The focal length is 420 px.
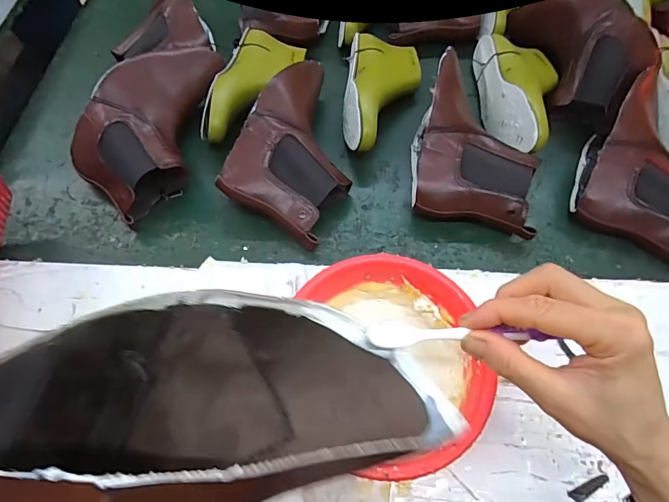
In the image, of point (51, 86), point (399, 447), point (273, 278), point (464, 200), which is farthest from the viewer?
point (51, 86)

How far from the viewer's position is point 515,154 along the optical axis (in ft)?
1.78

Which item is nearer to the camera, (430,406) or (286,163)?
(430,406)

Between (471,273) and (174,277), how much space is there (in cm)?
34.1

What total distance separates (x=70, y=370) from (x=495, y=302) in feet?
0.79

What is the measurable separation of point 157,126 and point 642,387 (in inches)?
23.30

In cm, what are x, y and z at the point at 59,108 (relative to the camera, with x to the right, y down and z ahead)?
(-45.3, -23.5, 69.2)

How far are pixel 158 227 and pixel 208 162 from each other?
0.13 metres

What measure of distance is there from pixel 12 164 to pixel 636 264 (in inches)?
34.91

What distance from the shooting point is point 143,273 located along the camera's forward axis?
1.590ft

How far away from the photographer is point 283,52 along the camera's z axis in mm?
677

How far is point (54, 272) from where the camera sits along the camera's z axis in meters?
0.49

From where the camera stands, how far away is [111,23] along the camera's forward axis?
0.80 m

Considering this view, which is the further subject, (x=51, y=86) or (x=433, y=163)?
(x=51, y=86)

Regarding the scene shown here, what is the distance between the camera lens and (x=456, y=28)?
69.5 cm

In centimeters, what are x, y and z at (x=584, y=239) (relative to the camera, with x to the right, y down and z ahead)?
(32.6, -1.5, 54.7)

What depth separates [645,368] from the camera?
231mm

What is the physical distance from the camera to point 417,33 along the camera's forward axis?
2.273 feet

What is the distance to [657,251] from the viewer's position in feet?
1.70

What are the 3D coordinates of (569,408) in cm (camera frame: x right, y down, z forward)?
(13.5, 9.0, 24.2)

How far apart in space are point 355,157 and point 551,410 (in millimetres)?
456

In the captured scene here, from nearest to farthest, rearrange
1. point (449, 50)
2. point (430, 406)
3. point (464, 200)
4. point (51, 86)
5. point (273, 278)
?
point (430, 406)
point (273, 278)
point (464, 200)
point (449, 50)
point (51, 86)

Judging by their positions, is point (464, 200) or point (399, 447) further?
point (464, 200)
